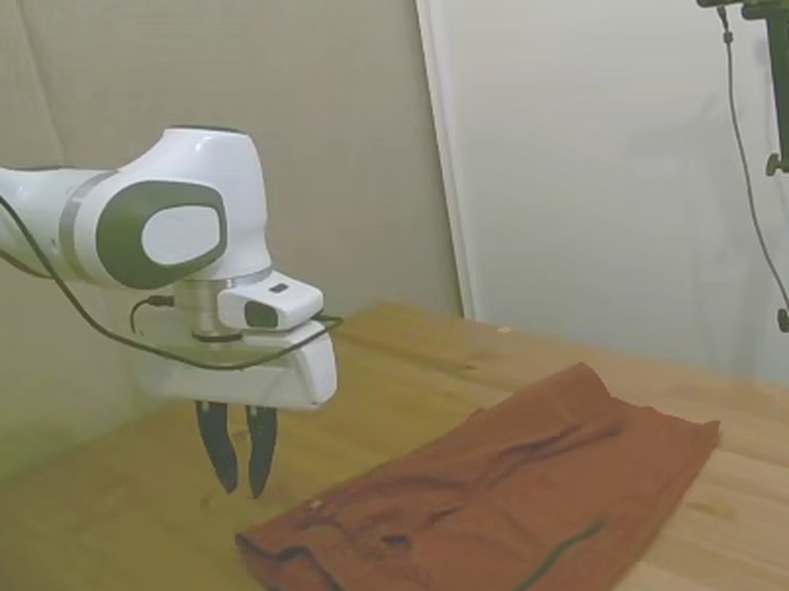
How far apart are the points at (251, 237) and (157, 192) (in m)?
0.108
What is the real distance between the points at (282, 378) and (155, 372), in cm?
13.8
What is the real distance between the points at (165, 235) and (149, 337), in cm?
17.9
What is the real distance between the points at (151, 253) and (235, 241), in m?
0.092
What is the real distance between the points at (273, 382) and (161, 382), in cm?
12.2
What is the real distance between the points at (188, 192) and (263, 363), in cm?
17.5
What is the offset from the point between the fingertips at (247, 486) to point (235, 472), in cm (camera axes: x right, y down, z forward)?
-1.2, -1.3, 0.2
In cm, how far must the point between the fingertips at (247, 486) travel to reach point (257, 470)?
3.4
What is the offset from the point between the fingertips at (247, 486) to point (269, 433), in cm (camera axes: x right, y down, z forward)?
2.5, -5.6, -1.5
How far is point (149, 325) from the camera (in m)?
0.725
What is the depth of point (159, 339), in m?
0.727
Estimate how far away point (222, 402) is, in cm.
72.9
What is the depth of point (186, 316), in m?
0.681
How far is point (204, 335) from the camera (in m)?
0.693
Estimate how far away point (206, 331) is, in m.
0.693
